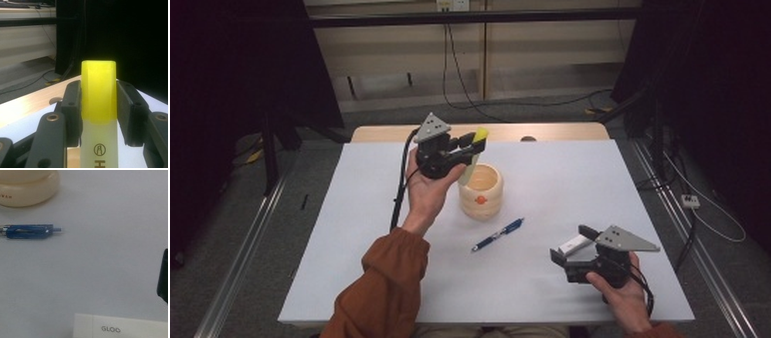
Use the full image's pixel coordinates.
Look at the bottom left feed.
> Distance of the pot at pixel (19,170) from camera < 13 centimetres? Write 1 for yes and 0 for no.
0
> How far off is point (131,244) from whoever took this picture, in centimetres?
about 21.7 centimetres
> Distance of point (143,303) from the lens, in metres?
about 0.168 metres
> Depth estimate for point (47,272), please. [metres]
about 0.184 metres
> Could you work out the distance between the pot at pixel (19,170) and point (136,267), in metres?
about 0.159 metres
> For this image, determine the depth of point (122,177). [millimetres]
about 327 millimetres
